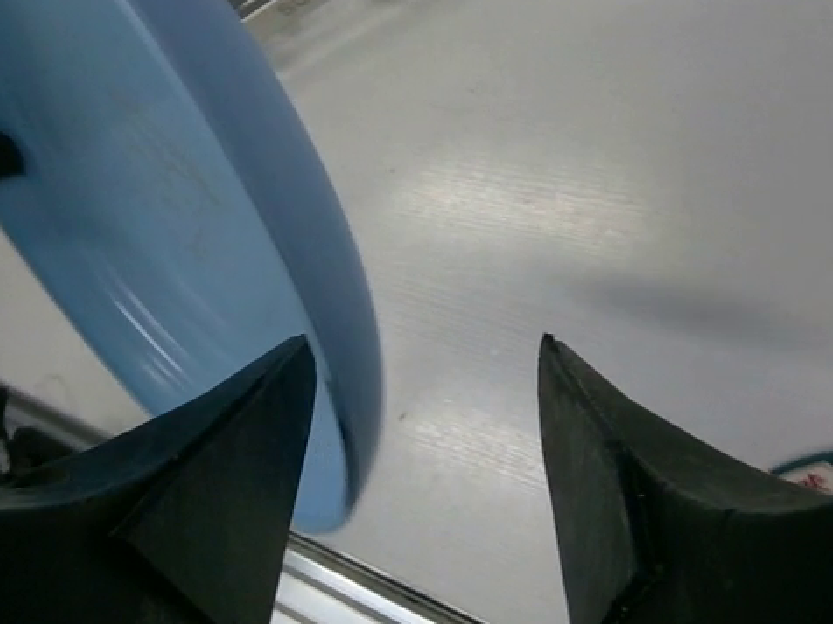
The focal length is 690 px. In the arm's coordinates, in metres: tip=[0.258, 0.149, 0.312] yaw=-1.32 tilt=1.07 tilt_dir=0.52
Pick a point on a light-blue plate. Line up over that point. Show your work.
Light-blue plate: at (46, 13)
Spot straight below the gripper: (662, 355)
Error right in the image ≈ -0.098 m
Error up in the image ≈ 0.089 m
Image right, in the arm's axes = (cos(yaw), sin(yaw)) = (cos(-1.32), sin(-1.32)) = (0.248, -0.969)
Image up, in the arm's axes = (-sin(yaw), cos(yaw)) = (0.969, 0.248)
Move = error right * image right + error up * image up = -0.098 * (0.248, -0.969) + 0.089 * (0.969, 0.248) = (0.062, 0.117) m
New position = tip + move = (0.258, 0.149) + (0.062, 0.117) = (0.320, 0.266) m
Distance to move = sqrt(0.062^2 + 0.117^2) = 0.132 m
Lined up before moving (within 0.02 m)? 0.132 >= 0.02, so no
